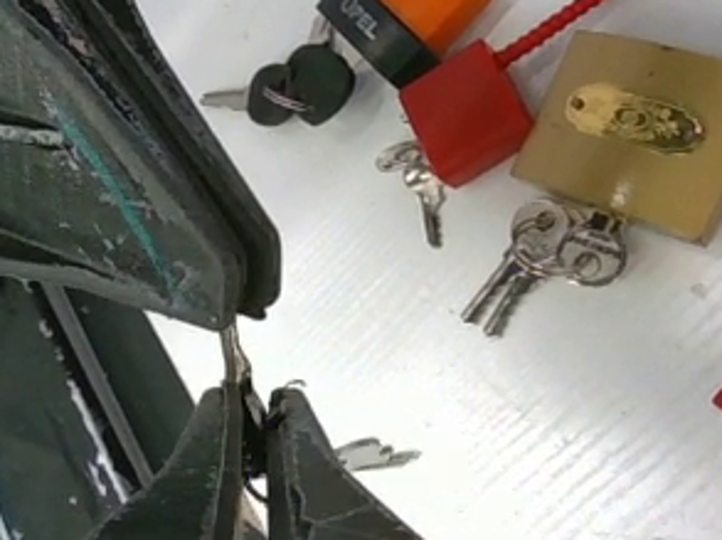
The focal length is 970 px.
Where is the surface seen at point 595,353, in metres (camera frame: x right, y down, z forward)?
(0.063, 0.023, 0.268)

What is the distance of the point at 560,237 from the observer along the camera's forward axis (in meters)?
0.273

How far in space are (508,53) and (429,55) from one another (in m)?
0.025

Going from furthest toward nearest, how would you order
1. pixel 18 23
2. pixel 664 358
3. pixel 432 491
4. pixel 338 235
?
pixel 338 235, pixel 432 491, pixel 664 358, pixel 18 23

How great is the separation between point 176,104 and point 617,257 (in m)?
0.155

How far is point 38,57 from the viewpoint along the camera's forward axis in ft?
0.432

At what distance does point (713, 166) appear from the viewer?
0.815 feet

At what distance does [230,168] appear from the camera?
0.463 feet

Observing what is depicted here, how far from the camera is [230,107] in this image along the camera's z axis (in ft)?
1.198

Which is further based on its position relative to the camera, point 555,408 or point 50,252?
point 555,408

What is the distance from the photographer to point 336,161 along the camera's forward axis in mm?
332

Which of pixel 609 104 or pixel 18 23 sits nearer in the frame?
pixel 18 23

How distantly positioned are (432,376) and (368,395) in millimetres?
23

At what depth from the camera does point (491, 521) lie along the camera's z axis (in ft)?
0.896

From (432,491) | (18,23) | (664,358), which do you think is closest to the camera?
(18,23)

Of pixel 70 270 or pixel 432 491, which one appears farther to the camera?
pixel 432 491

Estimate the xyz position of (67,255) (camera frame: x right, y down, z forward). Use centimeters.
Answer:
(-4.6, -0.2, 14.7)

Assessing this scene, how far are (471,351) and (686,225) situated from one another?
72mm

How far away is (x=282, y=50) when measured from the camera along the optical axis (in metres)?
0.357

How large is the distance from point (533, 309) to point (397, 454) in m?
0.060

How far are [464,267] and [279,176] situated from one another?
0.084m

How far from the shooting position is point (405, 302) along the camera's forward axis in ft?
0.999

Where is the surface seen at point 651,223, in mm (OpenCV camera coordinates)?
(74, -12, 254)
